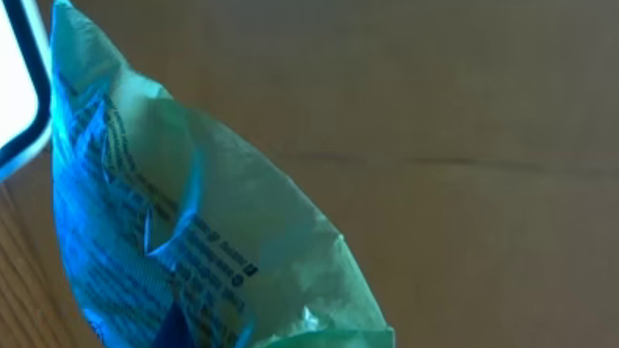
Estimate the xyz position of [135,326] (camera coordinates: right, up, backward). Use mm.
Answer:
(-31, -28, -90)

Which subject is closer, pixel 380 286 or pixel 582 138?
pixel 582 138

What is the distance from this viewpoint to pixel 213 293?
79 mm

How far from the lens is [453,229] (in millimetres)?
279

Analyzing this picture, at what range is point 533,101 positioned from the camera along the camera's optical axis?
9.22 inches

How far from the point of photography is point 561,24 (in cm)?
21.4

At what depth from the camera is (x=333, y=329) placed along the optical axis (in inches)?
3.03

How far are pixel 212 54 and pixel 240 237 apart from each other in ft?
0.560

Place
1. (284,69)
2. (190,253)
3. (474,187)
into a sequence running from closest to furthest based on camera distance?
1. (190,253)
2. (284,69)
3. (474,187)

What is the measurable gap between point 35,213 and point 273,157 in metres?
0.154

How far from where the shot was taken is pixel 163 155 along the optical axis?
0.087 m

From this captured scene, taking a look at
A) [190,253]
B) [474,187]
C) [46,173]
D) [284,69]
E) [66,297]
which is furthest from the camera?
[66,297]

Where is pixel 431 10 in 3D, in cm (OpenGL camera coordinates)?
(5.0, 6.8, -21.4)

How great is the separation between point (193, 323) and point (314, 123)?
0.181 metres

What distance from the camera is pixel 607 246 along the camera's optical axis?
0.273 meters

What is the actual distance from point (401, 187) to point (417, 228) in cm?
2.7

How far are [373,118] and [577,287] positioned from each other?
144 millimetres

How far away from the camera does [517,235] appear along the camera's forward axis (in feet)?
0.909

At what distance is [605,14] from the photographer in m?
0.210

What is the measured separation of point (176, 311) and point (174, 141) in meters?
0.029

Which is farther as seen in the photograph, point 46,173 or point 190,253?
point 46,173

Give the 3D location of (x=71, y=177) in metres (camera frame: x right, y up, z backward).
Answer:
(-0.047, -0.001, -0.094)

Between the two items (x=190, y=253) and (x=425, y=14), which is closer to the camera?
(x=190, y=253)
